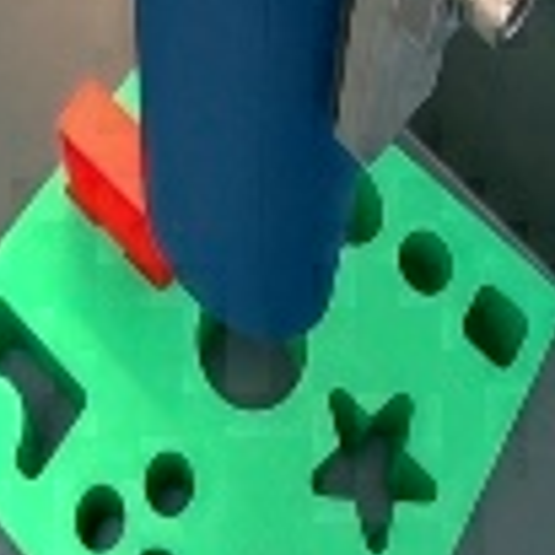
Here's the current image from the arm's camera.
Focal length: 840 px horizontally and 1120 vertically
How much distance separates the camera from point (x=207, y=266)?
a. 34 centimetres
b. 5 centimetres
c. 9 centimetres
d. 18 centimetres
d

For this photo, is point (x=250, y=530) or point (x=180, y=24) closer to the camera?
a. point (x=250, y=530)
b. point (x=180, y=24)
b

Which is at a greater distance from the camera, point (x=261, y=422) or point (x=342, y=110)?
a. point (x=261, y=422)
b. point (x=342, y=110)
a

